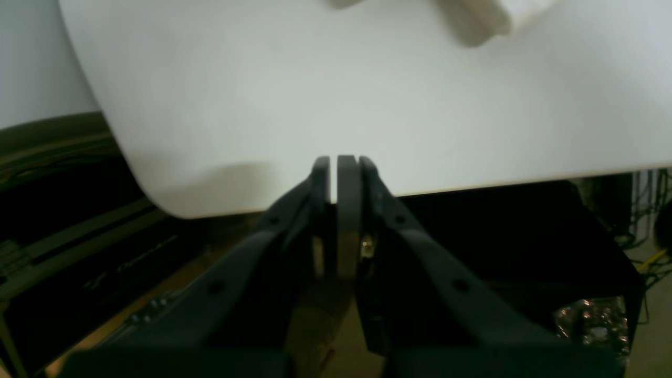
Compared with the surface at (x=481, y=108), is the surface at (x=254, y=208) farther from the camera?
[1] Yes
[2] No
[1]
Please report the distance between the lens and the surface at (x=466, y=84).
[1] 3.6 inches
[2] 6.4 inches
[2]
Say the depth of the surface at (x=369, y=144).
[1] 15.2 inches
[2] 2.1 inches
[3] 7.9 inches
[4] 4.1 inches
[3]
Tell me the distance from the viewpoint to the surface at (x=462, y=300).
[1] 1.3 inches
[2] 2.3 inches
[2]
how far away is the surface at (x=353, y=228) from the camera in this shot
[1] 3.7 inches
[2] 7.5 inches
[1]
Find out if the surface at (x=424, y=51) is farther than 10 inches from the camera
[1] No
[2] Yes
[1]
